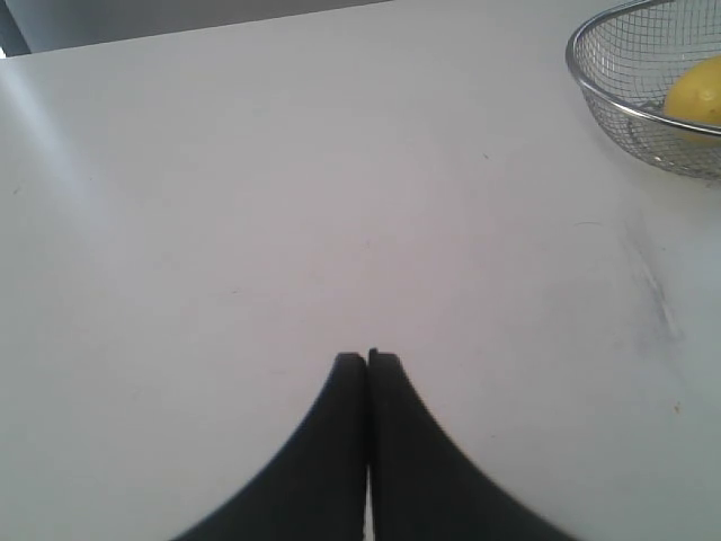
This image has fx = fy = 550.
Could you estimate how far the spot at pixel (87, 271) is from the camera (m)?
0.347 metres
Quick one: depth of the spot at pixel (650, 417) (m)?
0.239 metres
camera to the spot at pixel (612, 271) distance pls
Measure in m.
0.306 metres
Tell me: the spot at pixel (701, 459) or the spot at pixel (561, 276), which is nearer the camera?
The spot at pixel (701, 459)
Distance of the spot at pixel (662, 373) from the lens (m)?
0.255 metres
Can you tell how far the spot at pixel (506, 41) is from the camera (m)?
0.549 metres
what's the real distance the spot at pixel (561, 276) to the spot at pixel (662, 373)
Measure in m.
0.071 metres
